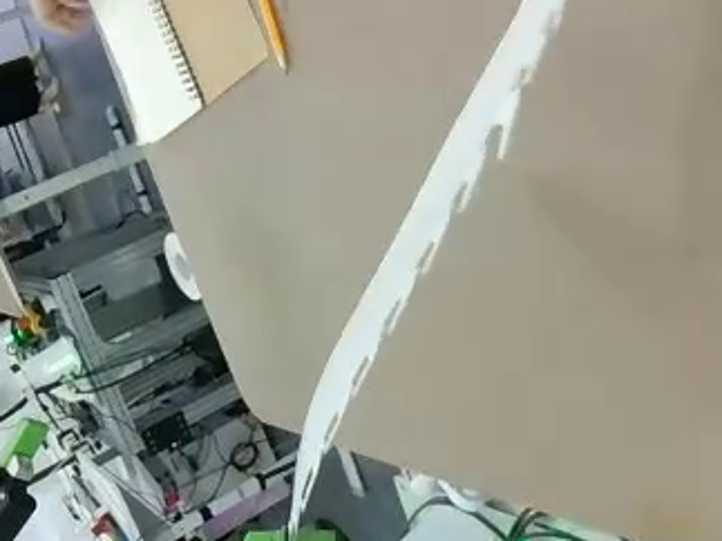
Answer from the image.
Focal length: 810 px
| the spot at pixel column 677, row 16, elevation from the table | 0.0 centimetres. |
